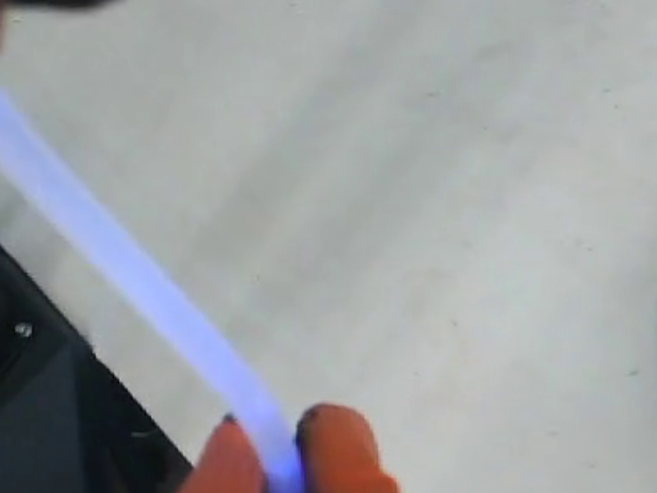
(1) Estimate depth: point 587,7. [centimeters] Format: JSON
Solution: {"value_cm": 42.3}
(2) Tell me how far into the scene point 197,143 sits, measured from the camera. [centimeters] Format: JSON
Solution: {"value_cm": 52.2}
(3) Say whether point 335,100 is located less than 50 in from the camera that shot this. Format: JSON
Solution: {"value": true}
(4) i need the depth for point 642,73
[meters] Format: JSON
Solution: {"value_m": 0.395}
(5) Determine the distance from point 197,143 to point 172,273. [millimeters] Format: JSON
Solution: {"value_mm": 88}
